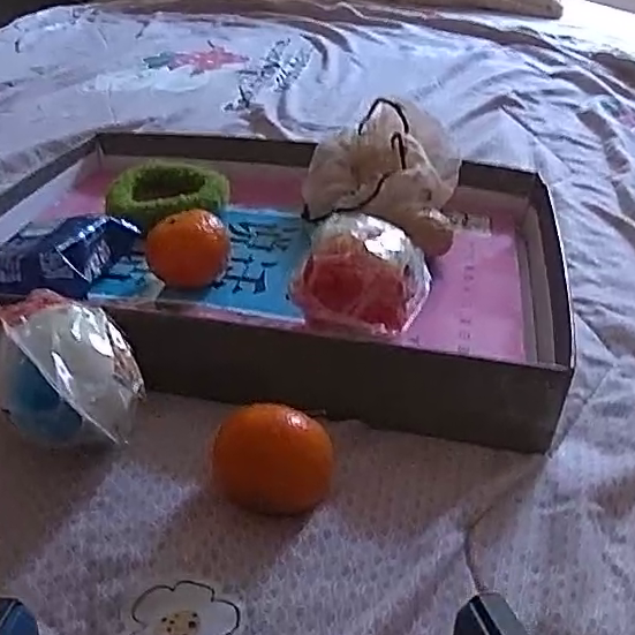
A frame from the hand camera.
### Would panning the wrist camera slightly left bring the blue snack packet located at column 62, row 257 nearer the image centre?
yes

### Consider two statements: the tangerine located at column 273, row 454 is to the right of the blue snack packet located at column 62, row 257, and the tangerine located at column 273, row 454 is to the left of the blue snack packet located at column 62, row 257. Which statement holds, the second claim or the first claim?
the first claim

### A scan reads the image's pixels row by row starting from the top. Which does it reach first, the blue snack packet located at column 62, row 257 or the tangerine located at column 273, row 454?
the blue snack packet

